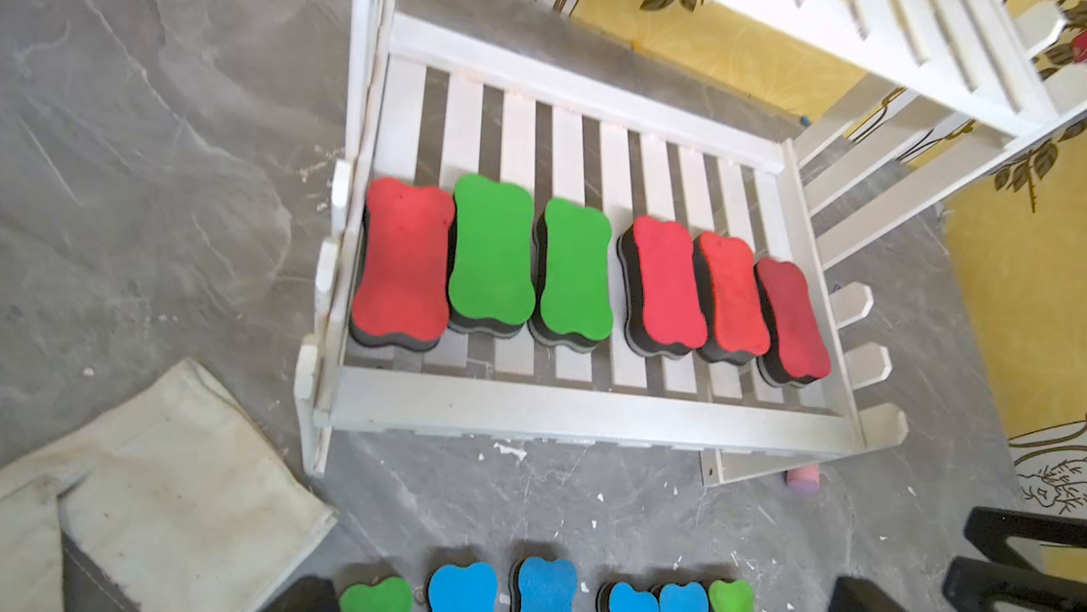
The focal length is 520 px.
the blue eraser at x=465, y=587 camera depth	30.4 centimeters.
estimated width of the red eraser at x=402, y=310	3.3 centimeters.
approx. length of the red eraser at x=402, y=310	6.7 centimeters.
